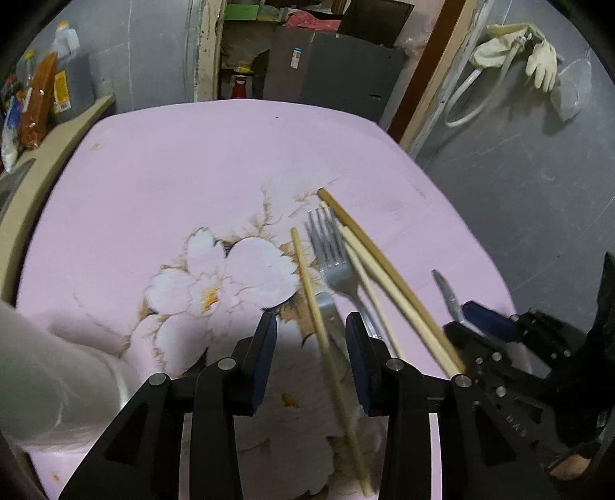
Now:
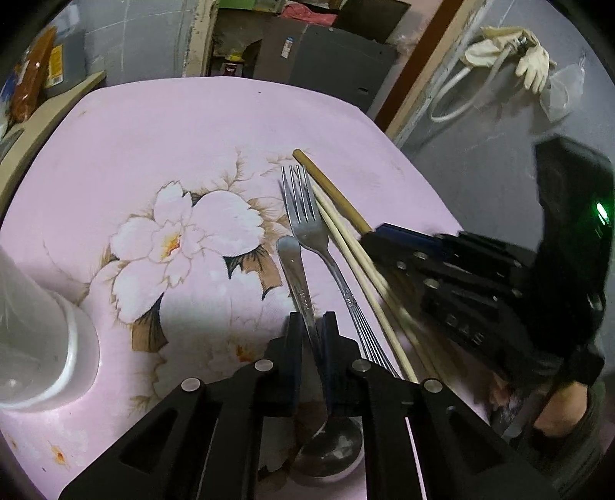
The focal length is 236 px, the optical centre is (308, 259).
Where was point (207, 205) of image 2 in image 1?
[240, 255]
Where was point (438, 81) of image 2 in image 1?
[450, 84]
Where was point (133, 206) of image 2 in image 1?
[164, 255]
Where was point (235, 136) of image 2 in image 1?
[258, 172]
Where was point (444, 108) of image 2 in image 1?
[458, 112]
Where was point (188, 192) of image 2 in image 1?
[220, 241]
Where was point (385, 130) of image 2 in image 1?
[401, 137]
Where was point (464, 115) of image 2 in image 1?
[477, 118]
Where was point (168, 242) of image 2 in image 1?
[206, 296]
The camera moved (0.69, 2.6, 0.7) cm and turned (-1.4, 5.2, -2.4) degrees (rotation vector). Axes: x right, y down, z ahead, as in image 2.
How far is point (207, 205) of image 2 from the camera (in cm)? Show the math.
Match in image 1: (240, 255)
Lens distortion: too large to triangulate
Depth ≈ 14.0 cm
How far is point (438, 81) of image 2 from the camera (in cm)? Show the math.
Match in image 1: (450, 84)
Lens distortion: too large to triangulate
Depth ≈ 53.4 cm
